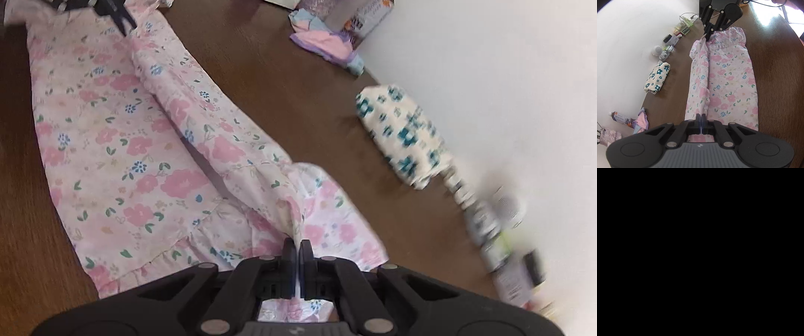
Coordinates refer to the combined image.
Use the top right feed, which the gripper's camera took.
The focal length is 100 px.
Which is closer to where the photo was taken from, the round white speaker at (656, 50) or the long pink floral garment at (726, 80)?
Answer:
Pretty sure it's the long pink floral garment.
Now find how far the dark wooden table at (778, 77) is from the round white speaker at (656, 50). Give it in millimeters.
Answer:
It comes to 697 mm.
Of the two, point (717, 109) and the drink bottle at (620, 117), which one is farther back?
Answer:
My answer is the drink bottle at (620, 117).
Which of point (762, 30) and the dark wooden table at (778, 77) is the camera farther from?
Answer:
Farther: point (762, 30)
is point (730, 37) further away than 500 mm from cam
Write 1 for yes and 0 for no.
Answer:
0
